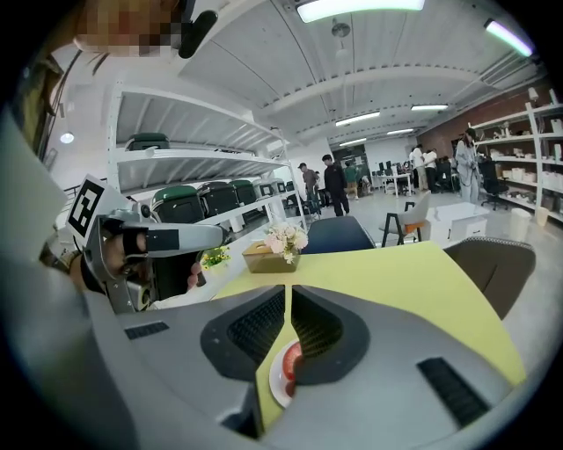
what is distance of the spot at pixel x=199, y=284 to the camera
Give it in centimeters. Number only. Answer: 67.9
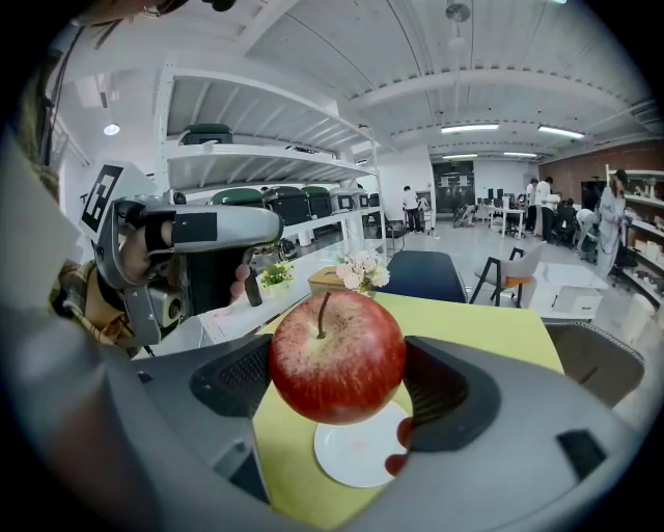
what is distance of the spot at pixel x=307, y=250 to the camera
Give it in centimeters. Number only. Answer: 364.1
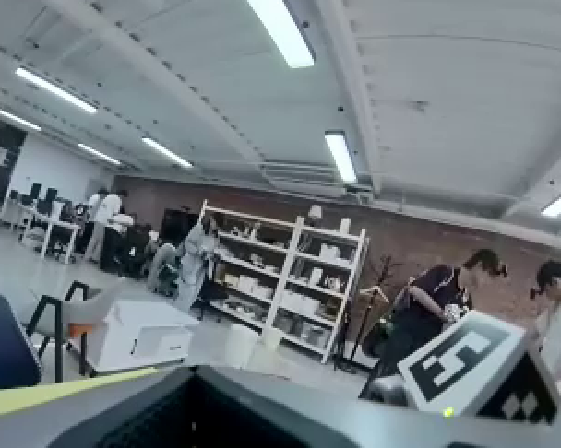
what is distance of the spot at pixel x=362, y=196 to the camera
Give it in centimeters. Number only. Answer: 441.4
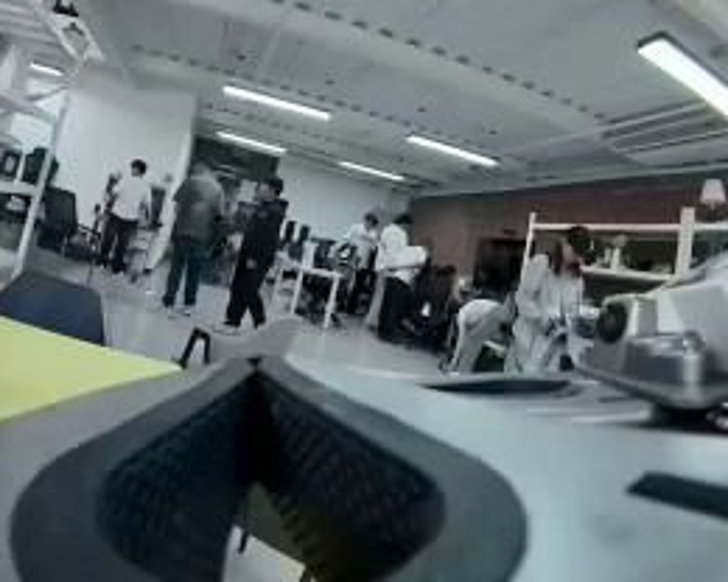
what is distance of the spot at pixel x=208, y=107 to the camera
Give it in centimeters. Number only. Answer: 462.5
